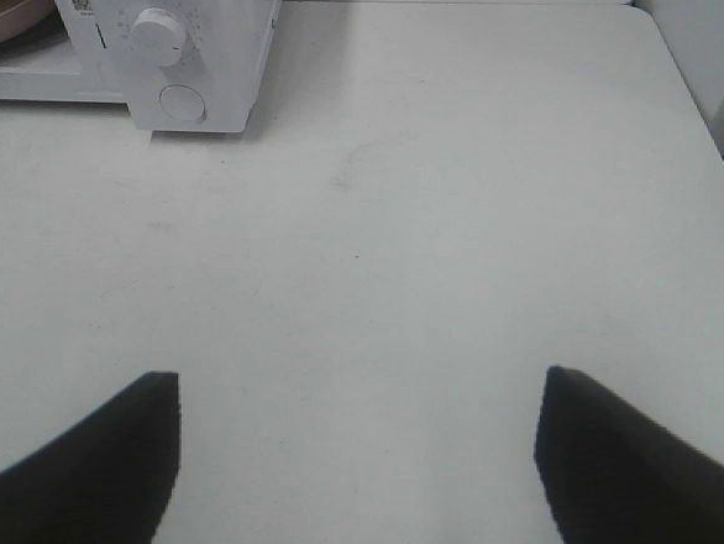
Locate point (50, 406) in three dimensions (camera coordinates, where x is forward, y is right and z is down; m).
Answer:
(0.377, -0.188, 0.081)

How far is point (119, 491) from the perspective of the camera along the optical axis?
0.093 metres

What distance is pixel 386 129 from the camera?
1.773 ft

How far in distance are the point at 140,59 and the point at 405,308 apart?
271 millimetres

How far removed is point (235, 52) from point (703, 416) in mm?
401

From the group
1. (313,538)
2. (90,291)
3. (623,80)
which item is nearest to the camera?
(313,538)

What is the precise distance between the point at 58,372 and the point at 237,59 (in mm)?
257

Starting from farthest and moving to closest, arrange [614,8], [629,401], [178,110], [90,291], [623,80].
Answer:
1. [614,8]
2. [623,80]
3. [178,110]
4. [90,291]
5. [629,401]

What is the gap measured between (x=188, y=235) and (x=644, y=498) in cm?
41.8

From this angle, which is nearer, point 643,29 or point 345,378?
point 345,378

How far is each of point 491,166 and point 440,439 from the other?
0.804 ft

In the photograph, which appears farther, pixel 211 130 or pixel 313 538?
pixel 211 130

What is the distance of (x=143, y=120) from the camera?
1.656 feet

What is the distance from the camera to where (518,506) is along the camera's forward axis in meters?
0.338

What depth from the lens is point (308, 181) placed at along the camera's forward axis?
1.638 ft

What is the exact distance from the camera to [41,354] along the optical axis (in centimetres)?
39.9

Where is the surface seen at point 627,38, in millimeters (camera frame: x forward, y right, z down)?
(636, 273, -240)

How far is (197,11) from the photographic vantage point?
0.427m

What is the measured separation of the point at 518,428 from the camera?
0.365 metres

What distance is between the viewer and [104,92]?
485mm

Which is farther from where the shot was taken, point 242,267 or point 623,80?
point 623,80

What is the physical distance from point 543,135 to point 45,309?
415 mm

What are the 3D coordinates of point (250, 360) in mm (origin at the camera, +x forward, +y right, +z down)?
(396, -71, 56)
